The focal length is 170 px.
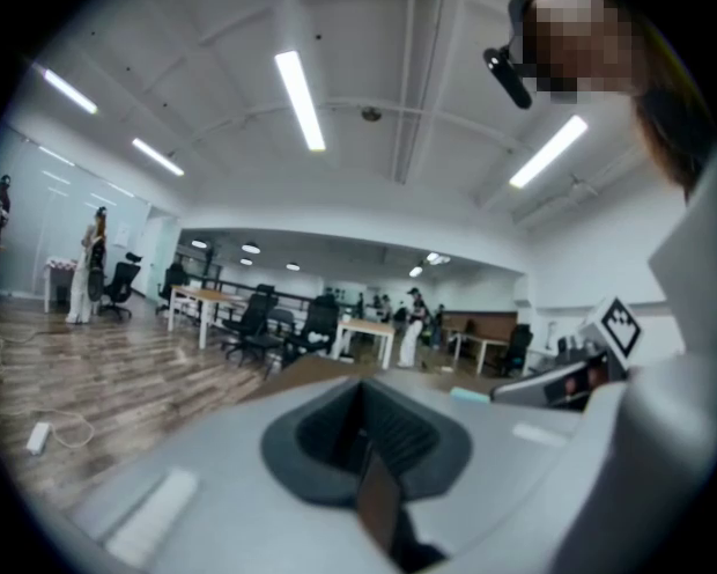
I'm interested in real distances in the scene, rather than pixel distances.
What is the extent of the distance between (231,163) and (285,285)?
344.0 centimetres

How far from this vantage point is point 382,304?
491.5 centimetres

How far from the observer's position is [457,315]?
17.643 ft

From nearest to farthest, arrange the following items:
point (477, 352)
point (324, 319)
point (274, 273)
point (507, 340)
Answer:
1. point (324, 319)
2. point (507, 340)
3. point (477, 352)
4. point (274, 273)

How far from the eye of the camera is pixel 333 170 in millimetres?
2966

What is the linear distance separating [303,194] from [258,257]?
3.094 meters

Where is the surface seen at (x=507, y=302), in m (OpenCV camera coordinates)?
(3.367, 0.338, 3.232)

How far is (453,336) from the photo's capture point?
469.0cm

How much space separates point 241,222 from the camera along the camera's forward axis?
294.3 centimetres

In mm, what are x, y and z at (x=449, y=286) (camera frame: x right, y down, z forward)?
(2872, -27, 5144)

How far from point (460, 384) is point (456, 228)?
2.839 m

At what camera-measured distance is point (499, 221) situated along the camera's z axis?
8.778 feet

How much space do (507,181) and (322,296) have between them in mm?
3297

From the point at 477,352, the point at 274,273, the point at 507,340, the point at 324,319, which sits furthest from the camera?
the point at 274,273

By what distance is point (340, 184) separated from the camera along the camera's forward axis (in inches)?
114.82

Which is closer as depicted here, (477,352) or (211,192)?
(211,192)

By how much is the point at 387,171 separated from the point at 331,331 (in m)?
2.928

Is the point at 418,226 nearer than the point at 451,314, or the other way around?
the point at 418,226

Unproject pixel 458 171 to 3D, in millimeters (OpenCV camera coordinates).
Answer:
(1667, -1943, 2385)

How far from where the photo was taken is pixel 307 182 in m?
2.961

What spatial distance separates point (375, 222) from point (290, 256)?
10.484 feet

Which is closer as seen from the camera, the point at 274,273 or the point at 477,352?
the point at 477,352

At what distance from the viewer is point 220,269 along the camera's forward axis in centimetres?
524.8
